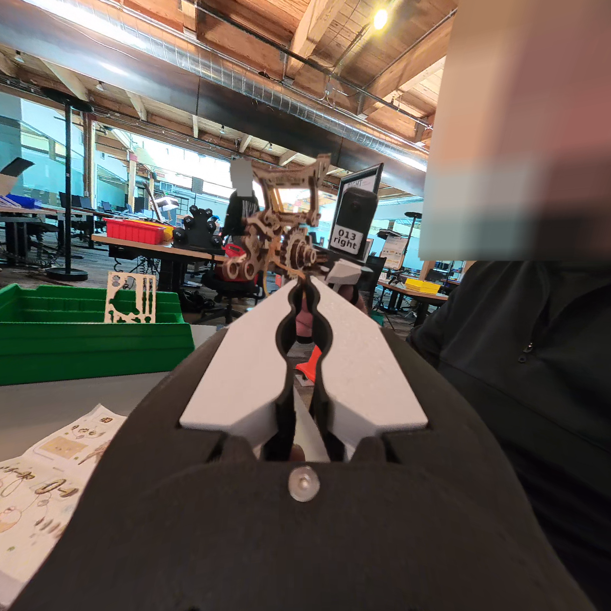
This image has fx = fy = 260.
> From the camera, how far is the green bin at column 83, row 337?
Approx. 0.390 m
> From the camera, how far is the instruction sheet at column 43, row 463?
Approx. 0.272 m
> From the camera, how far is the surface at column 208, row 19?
Approx. 3.048 m
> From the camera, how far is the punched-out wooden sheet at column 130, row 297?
Approx. 0.580 m
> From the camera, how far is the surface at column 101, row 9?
Approx. 2.522 m
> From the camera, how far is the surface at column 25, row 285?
Approx. 2.569 m
